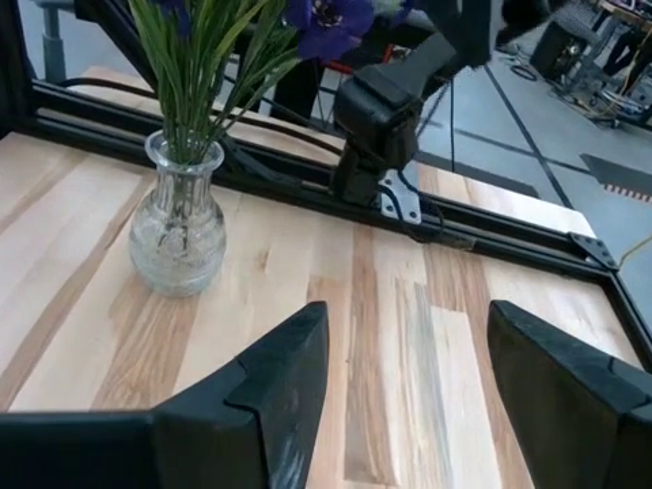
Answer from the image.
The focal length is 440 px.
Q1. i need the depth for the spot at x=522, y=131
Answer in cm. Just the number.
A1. 331.1

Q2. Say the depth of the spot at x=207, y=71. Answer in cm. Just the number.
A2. 25.5

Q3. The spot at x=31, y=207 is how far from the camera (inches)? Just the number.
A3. 16.5

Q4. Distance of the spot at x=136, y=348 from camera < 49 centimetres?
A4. Yep

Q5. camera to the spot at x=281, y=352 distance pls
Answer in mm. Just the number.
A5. 76

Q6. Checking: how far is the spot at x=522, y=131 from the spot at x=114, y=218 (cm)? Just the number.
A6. 347.7

